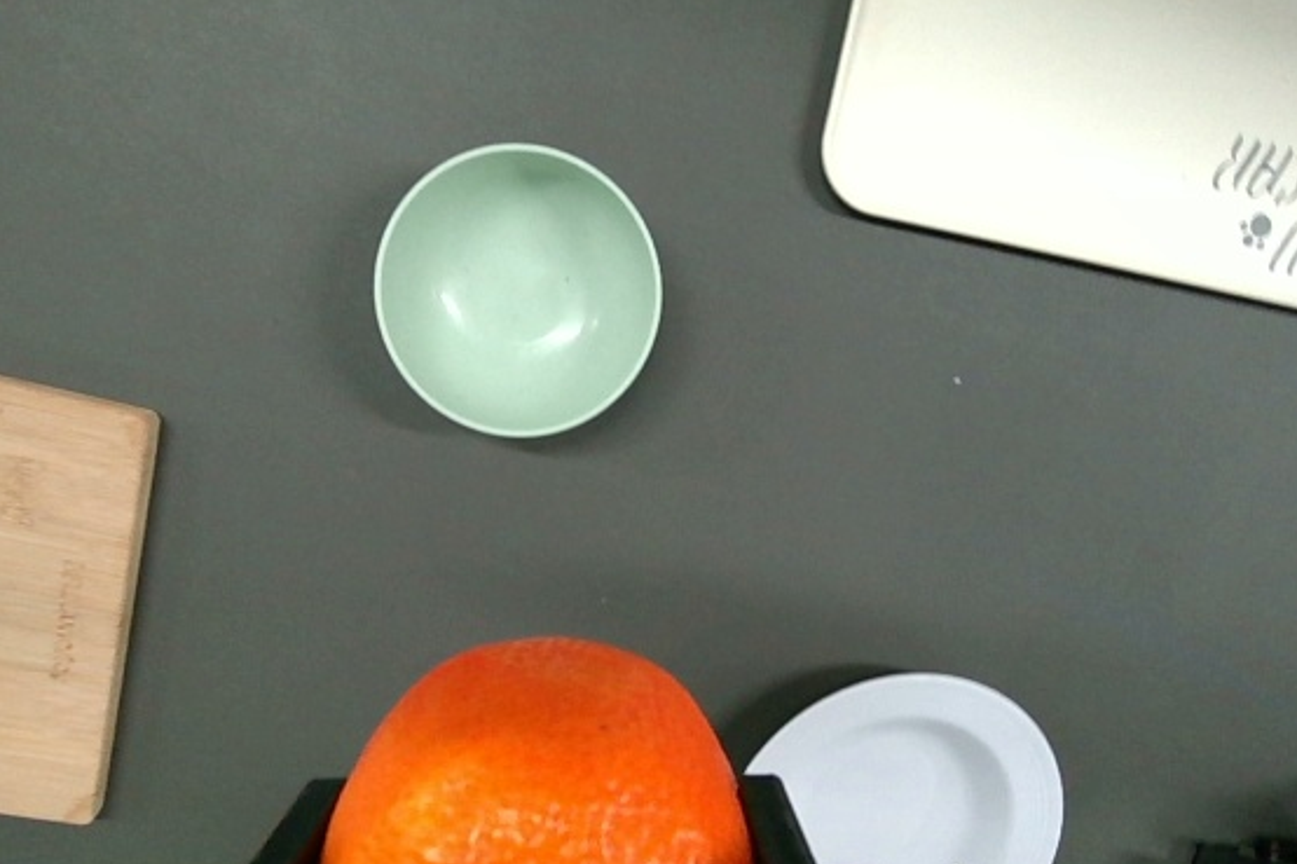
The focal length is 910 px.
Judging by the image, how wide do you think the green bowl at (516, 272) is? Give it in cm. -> 13.4
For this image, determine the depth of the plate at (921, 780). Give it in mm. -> 572
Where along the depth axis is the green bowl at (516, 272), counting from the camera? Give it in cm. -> 47.0
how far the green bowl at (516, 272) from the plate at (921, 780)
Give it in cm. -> 39.7
